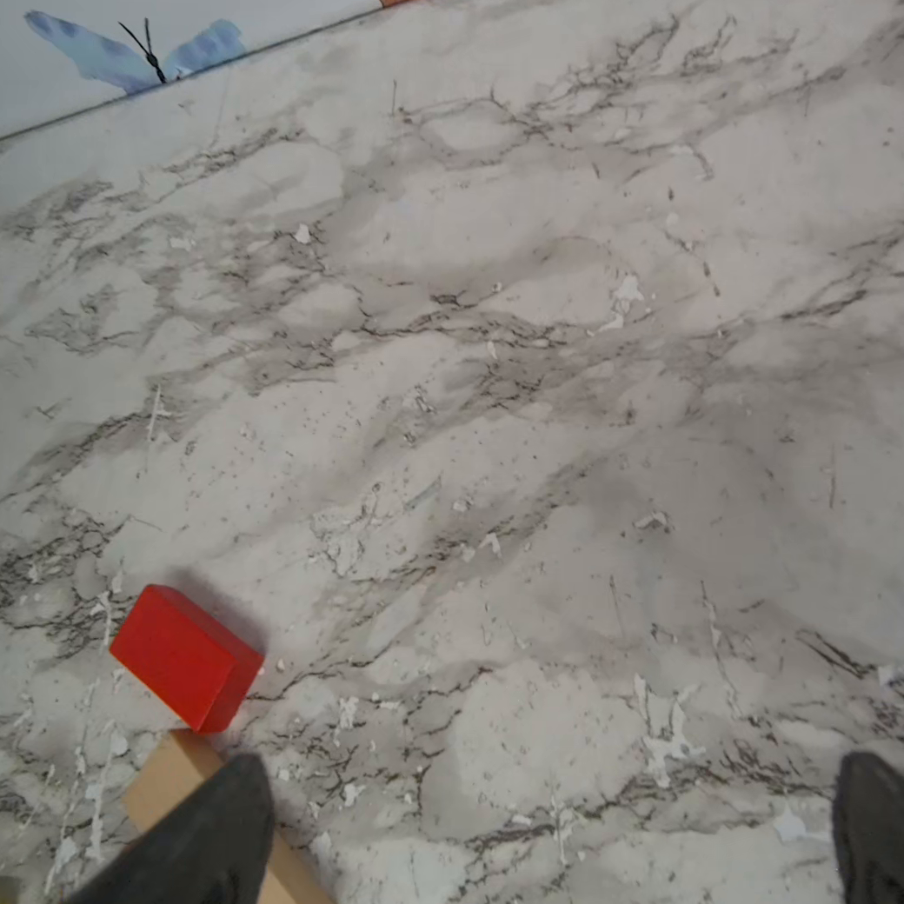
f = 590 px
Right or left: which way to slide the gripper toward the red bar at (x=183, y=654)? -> It's left for the red bar at (x=183, y=654).
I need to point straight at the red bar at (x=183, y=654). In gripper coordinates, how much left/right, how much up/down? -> It's 140 mm left and 80 mm down in the gripper's frame.
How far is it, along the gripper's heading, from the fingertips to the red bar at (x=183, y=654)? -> 111 mm ahead.
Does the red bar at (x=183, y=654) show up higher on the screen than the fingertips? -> Yes.
